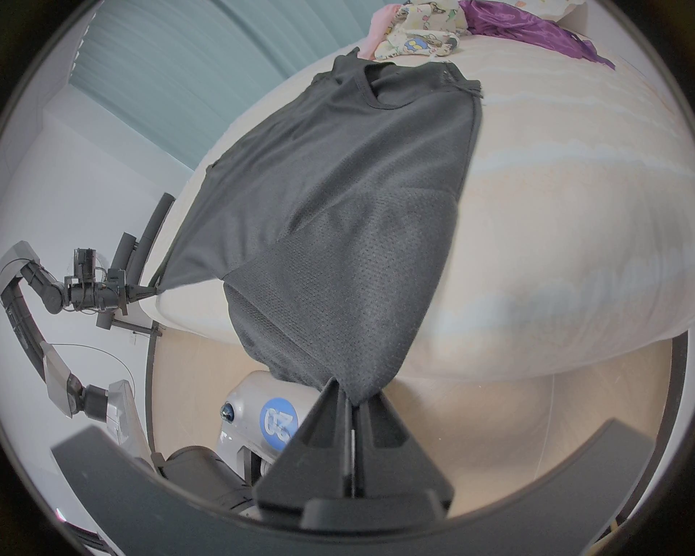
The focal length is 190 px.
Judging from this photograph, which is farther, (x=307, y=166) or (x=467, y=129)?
(x=307, y=166)

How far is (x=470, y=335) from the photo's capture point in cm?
7.1

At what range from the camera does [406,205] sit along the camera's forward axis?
0.257 ft

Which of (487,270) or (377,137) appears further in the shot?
(377,137)

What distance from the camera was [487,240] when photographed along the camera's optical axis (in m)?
0.070

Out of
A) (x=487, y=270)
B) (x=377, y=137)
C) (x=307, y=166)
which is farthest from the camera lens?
(x=307, y=166)

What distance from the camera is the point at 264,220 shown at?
0.142m

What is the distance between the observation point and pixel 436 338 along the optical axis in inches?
3.08

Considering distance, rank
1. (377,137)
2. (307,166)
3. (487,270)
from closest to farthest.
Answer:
(487,270)
(377,137)
(307,166)

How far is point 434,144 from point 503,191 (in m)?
0.045

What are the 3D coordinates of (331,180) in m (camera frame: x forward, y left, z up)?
(0.113, 0.010, 0.063)

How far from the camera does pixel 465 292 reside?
0.071 metres

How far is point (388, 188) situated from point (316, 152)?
0.094 meters

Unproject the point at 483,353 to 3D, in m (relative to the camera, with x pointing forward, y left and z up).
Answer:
(0.072, -0.064, -0.035)

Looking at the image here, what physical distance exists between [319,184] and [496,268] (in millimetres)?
111

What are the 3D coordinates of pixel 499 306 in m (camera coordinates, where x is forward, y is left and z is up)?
(0.064, -0.064, -0.012)

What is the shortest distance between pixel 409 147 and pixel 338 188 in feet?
0.165

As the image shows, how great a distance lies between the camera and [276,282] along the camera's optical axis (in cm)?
11.0

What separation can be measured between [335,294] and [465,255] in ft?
0.200

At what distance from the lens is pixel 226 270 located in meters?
0.153

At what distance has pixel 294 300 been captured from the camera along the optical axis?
9.8 centimetres

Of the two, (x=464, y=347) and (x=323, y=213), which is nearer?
(x=464, y=347)

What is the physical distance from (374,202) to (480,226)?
0.169 feet
